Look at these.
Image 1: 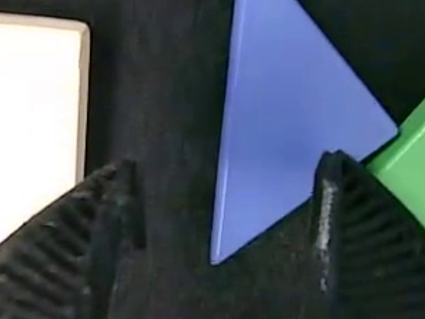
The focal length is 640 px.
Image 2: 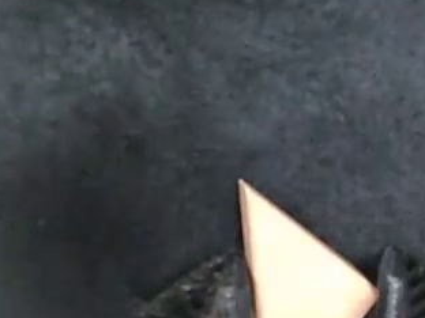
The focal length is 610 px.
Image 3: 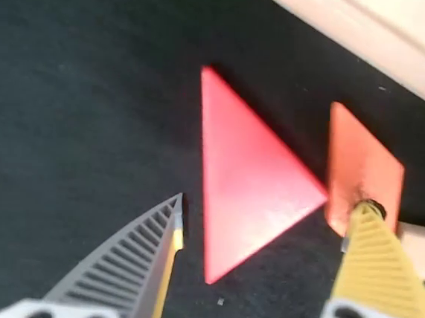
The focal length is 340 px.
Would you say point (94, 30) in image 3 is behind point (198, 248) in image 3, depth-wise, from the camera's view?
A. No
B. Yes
A. No
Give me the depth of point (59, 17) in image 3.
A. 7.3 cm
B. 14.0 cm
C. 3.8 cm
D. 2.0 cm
B. 14.0 cm
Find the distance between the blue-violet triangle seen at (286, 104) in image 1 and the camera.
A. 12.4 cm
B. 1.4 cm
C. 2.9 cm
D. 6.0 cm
A. 12.4 cm
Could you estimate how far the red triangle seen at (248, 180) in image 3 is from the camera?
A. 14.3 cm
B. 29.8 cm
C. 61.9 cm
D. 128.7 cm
A. 14.3 cm
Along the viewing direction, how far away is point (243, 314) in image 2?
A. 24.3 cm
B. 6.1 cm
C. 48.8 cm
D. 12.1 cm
D. 12.1 cm
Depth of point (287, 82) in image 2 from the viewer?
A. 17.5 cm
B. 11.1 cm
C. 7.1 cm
B. 11.1 cm
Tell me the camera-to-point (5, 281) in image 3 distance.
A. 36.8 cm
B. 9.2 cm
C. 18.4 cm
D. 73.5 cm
C. 18.4 cm
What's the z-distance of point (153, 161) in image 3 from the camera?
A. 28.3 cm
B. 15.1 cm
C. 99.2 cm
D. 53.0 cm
B. 15.1 cm
